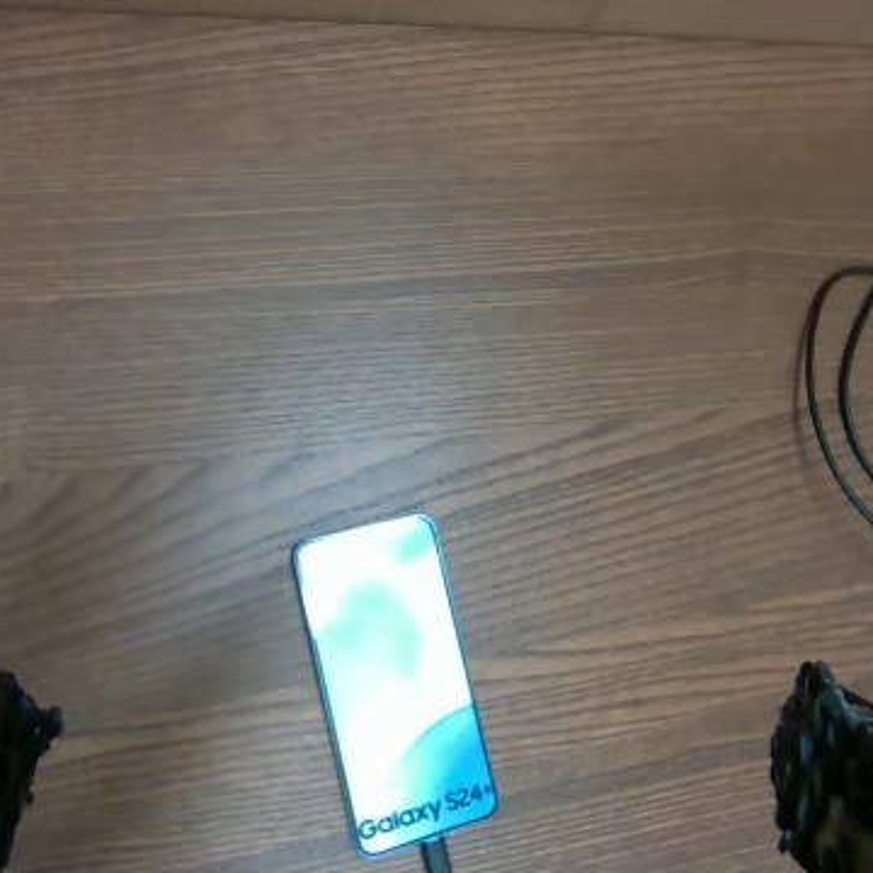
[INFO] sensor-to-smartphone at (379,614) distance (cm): 40
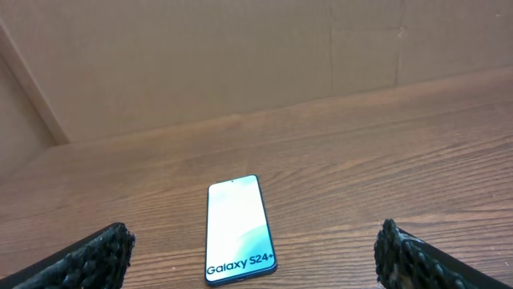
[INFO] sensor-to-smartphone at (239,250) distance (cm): 28
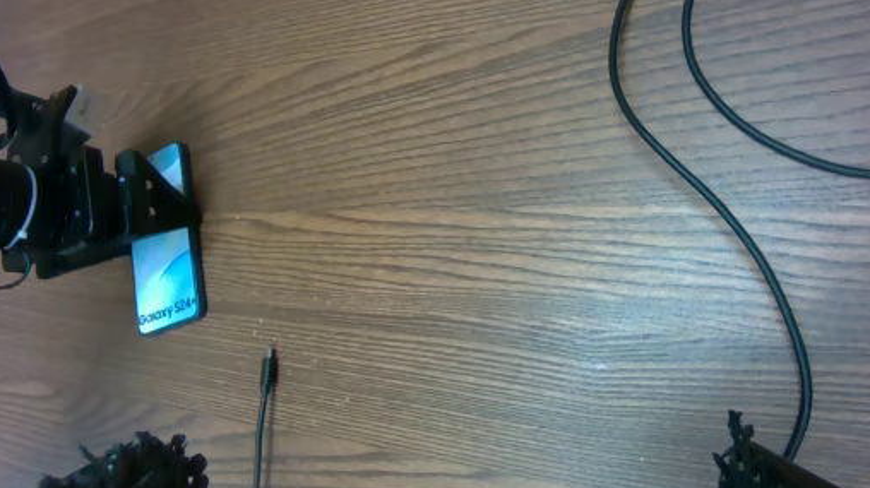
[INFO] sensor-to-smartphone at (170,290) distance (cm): 46
